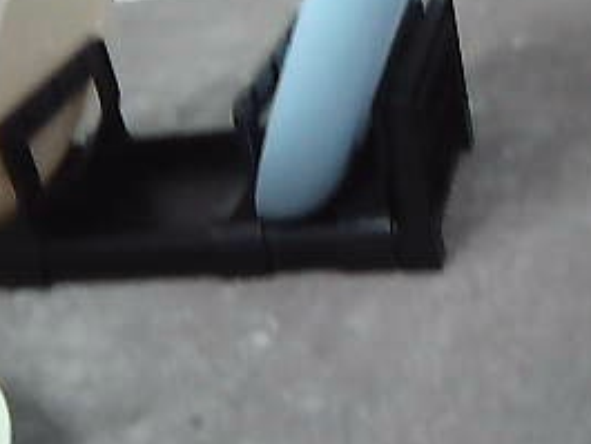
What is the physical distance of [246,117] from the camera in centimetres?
40.4

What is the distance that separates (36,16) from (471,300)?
219mm

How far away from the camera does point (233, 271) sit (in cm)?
42.6

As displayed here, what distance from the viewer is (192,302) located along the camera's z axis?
420 mm

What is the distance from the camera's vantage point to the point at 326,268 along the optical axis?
0.415 meters

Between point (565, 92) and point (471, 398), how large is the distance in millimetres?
230

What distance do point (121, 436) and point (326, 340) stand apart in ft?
0.268

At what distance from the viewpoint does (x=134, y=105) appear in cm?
63.1

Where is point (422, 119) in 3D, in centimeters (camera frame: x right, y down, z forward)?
(4.9, -3.9, 38.8)

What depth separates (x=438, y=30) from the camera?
0.422m

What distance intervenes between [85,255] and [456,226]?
0.162 meters

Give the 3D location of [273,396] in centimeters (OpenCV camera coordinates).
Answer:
(-0.8, 6.1, 35.1)

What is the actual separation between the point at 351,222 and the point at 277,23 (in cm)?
33.0

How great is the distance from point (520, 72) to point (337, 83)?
0.218 metres

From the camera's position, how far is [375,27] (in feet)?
1.134

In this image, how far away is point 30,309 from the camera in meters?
0.446

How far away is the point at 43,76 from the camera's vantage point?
0.470 metres

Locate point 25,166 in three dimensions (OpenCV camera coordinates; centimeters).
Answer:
(-11.6, -2.3, 44.5)
